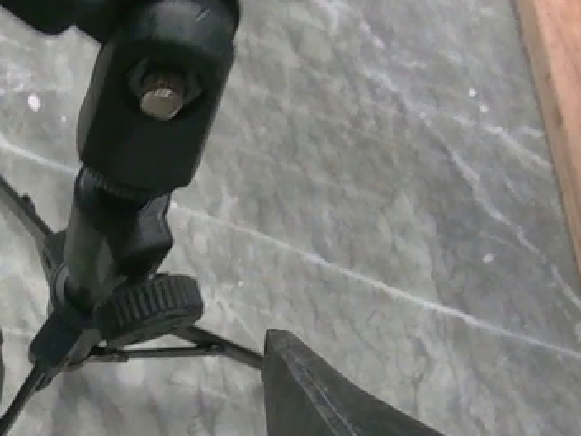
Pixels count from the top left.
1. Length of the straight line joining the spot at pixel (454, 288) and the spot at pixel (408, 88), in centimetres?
10.8 centimetres
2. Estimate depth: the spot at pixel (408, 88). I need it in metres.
0.390 metres
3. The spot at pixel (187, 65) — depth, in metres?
0.091 metres
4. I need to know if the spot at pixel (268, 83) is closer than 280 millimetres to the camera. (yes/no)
no
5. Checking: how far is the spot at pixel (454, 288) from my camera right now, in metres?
0.352 metres
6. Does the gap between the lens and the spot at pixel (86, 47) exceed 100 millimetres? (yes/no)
yes
